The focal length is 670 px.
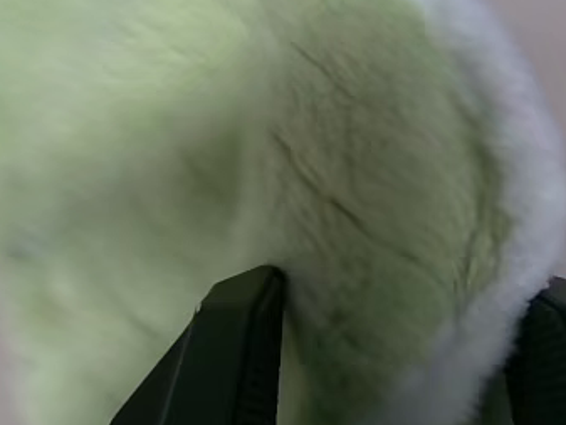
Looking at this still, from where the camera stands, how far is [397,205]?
0.08 m

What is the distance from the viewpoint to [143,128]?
4.65 inches

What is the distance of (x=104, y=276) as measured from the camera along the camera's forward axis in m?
0.12

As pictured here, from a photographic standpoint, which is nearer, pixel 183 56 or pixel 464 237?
pixel 464 237

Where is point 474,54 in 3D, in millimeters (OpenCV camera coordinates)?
(25, -20, 85)

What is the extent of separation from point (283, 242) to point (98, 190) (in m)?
0.04

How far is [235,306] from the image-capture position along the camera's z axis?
0.08 m

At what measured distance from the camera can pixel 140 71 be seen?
120mm

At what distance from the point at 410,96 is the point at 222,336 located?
3.9cm

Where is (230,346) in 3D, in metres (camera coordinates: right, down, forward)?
(-0.006, 0.015, 0.074)

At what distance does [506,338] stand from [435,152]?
2.5 centimetres

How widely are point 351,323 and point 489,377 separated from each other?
0.02 m

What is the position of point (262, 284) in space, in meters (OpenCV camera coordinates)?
(-0.002, 0.009, 0.078)

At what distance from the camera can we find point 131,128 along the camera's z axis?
0.12 meters

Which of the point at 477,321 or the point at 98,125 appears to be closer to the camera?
the point at 477,321

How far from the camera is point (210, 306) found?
0.08 m

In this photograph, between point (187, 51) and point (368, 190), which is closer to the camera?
point (368, 190)

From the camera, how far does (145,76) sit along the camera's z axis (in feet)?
0.39

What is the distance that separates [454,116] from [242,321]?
3.7cm

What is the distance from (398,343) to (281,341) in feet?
0.05

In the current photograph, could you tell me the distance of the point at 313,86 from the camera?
0.09 meters
